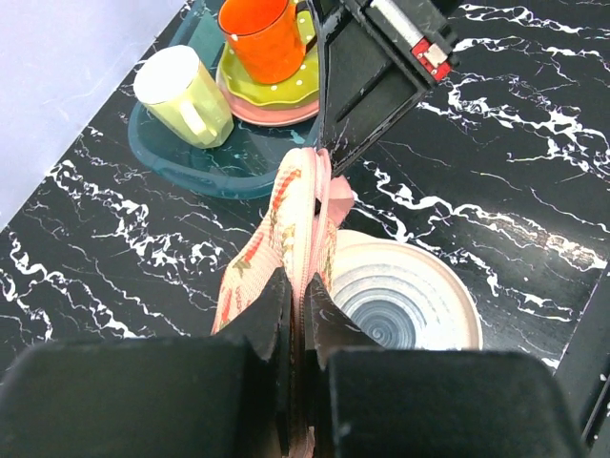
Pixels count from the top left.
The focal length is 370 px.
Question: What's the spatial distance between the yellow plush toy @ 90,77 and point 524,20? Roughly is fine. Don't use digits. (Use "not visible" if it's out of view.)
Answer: not visible

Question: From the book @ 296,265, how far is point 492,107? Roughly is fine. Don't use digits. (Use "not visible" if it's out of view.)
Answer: not visible

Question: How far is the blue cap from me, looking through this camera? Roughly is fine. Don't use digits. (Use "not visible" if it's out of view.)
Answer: not visible

